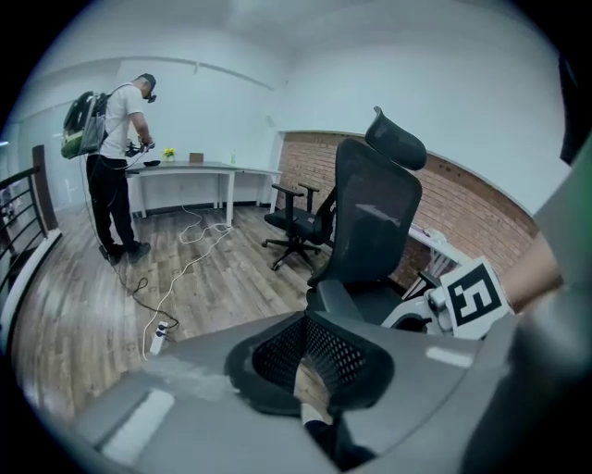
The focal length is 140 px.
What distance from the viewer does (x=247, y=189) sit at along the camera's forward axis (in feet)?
7.622

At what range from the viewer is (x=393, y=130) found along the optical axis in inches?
15.00

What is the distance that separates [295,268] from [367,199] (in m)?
1.039

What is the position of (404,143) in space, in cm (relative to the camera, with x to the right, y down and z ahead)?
(40.8, -39.2, 41.3)

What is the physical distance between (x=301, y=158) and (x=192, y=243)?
1.858m

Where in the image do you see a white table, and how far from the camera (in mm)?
(208,169), 1176 mm

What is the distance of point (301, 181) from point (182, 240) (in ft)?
5.765

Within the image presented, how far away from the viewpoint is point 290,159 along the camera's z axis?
2.099 meters

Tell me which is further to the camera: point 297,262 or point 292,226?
point 297,262

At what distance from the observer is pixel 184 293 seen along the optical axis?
79.0 centimetres

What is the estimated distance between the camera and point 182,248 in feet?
3.706

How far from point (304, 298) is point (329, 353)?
1071 mm

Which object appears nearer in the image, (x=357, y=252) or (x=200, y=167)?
(x=357, y=252)

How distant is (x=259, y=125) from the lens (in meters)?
1.809

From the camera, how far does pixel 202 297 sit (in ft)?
2.682

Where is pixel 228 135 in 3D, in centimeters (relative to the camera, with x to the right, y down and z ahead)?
(-107.4, -156.6, 162.0)

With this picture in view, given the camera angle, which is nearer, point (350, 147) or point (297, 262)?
point (350, 147)

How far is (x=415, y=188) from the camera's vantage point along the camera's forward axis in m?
0.519
